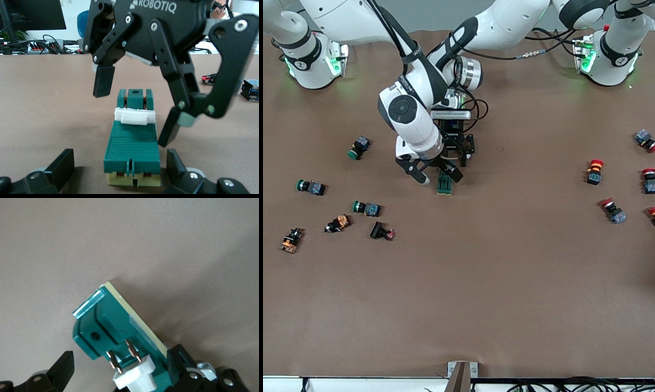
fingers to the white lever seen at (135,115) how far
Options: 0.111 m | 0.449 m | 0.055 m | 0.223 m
0.055 m
